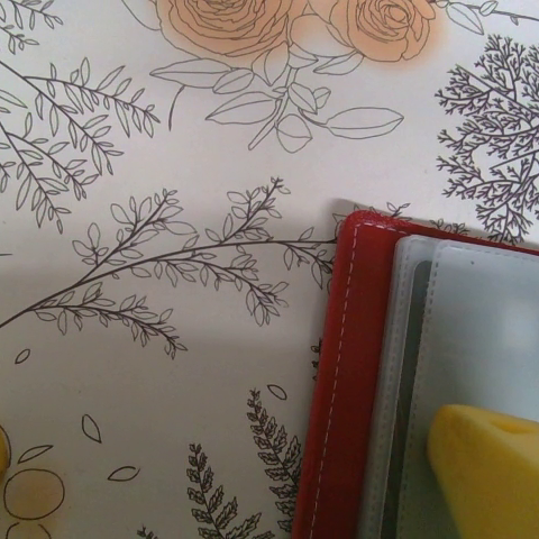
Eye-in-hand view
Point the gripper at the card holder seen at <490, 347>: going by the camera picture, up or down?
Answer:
Move the hand up.
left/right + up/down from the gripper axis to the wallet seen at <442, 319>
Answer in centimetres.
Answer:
Move 5.0 centimeters right and 2.1 centimeters up.
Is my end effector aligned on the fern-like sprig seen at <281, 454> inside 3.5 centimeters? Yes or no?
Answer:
Yes
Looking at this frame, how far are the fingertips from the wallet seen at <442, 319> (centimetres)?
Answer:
About 5.5 centimeters from the wallet seen at <442, 319>.
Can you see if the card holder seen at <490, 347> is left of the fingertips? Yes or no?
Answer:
No
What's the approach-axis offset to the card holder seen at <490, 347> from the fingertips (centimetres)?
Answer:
Around 1.0 centimeters forward.
